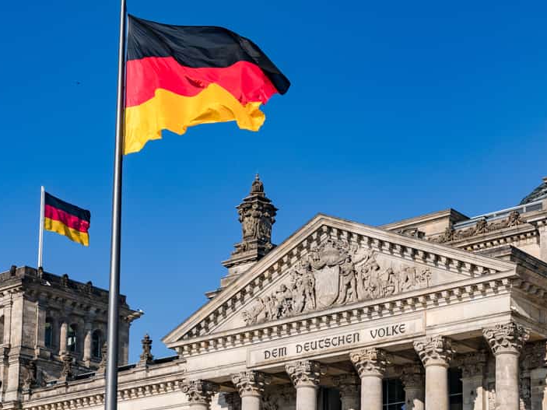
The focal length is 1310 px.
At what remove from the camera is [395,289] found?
163 feet

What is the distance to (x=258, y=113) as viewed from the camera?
1264 inches

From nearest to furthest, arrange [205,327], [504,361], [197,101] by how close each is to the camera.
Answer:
1. [197,101]
2. [504,361]
3. [205,327]

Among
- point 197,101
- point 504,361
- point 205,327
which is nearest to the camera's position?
point 197,101

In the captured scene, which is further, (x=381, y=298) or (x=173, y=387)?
(x=173, y=387)

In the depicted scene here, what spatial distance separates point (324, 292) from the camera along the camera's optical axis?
5199 cm

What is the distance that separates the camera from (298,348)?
52173mm

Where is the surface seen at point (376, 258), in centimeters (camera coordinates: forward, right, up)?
(5074, 402, -209)

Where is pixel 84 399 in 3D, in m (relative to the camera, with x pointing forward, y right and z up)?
(67.63, -9.76, -10.04)

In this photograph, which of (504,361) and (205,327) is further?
(205,327)

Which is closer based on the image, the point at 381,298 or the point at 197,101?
the point at 197,101

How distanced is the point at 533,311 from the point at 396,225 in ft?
41.0

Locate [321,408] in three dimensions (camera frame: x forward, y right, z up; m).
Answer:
(55.49, 2.05, -8.67)

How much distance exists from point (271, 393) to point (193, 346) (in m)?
4.05

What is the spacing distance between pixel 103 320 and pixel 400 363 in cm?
3177

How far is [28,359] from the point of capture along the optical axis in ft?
240

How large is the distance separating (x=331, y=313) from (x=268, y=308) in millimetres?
3786

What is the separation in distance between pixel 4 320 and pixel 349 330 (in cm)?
3087

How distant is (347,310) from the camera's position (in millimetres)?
50399

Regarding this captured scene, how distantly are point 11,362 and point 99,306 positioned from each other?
7750 millimetres

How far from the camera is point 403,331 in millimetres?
49090

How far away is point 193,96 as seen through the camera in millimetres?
31371

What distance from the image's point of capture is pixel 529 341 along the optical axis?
4854 centimetres
